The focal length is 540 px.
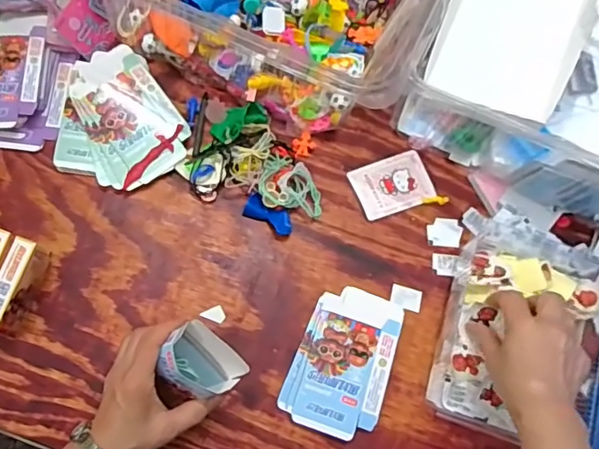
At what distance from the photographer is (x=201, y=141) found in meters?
0.617

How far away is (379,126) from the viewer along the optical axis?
0.675 m

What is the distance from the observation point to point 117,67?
599 mm

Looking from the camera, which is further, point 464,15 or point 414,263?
point 464,15

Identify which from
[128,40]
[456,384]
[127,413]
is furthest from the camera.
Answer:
[128,40]

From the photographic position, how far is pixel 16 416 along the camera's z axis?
489 mm

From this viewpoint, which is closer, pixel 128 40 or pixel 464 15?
pixel 128 40

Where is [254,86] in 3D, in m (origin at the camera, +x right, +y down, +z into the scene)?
(-0.054, -0.155, 0.622)

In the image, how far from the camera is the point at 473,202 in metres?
0.665

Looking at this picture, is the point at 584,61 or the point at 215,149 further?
the point at 584,61

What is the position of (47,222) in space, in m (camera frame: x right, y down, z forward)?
(-0.279, -0.003, 0.557)

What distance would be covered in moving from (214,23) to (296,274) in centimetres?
27.2

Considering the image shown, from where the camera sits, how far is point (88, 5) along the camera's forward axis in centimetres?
60.1

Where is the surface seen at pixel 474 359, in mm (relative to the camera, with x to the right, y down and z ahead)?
(175, 141, 586)

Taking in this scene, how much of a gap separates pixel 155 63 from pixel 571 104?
48.0 cm

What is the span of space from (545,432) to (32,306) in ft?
1.595

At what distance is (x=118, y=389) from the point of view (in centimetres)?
44.1

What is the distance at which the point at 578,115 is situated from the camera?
26.85 inches

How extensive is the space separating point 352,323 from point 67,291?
0.998ft

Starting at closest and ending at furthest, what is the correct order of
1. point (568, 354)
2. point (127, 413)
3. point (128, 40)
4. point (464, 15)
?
point (127, 413), point (568, 354), point (128, 40), point (464, 15)

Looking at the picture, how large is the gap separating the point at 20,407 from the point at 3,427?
0.078 ft

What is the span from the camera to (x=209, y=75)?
637 mm

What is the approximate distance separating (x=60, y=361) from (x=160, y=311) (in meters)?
0.116
